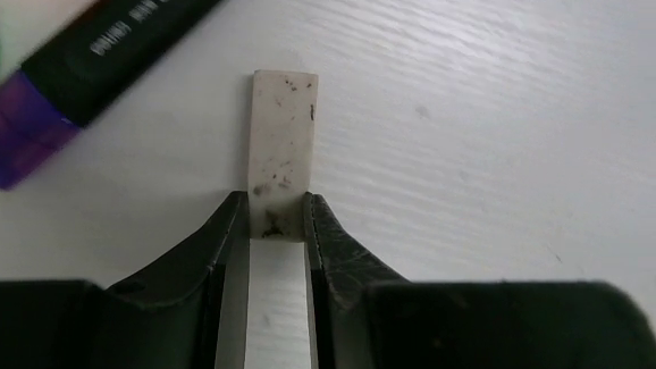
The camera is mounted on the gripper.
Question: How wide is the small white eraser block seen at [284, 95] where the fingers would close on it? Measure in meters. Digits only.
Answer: 0.020

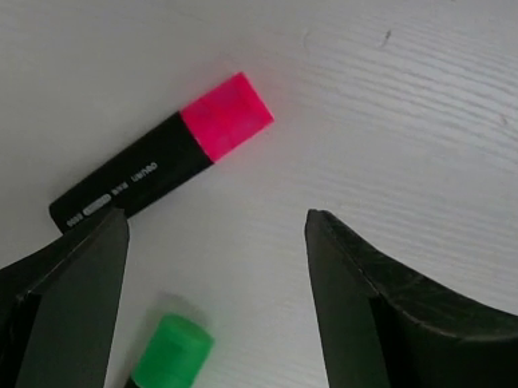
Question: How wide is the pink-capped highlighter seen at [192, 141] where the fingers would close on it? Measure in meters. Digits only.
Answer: 0.026

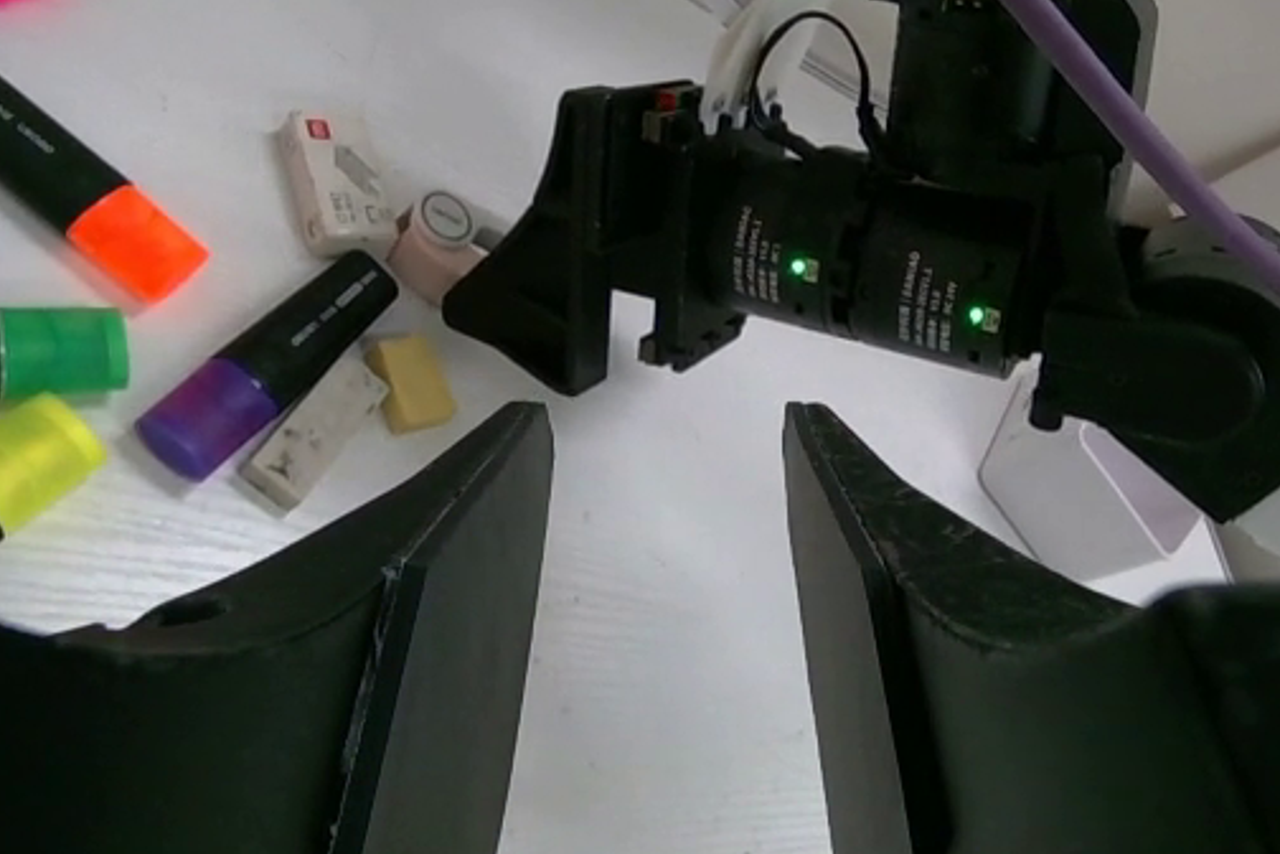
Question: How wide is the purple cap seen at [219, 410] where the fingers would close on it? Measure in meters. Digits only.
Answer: 0.034

